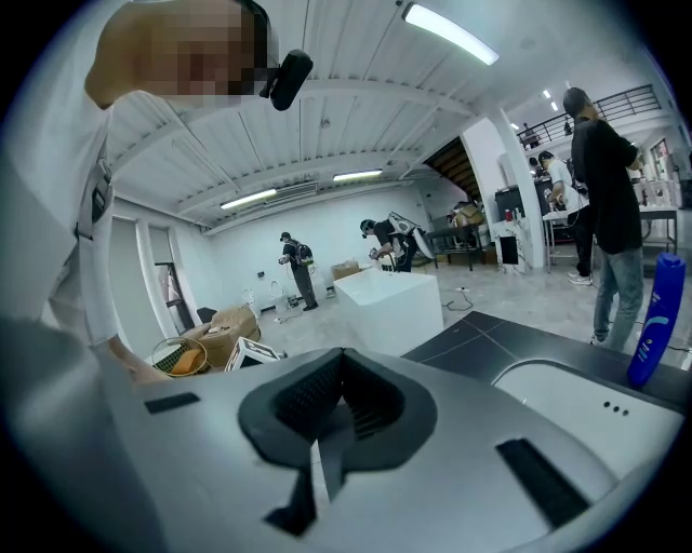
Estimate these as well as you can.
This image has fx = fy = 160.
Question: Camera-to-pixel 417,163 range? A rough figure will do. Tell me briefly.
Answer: That's 3.5 m.

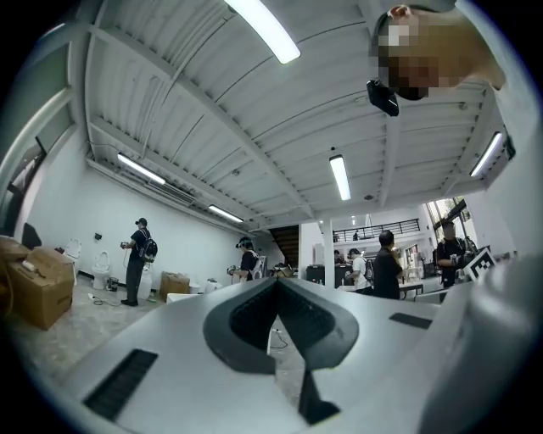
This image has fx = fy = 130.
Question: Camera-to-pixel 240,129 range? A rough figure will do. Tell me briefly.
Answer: That's 1.6 m.

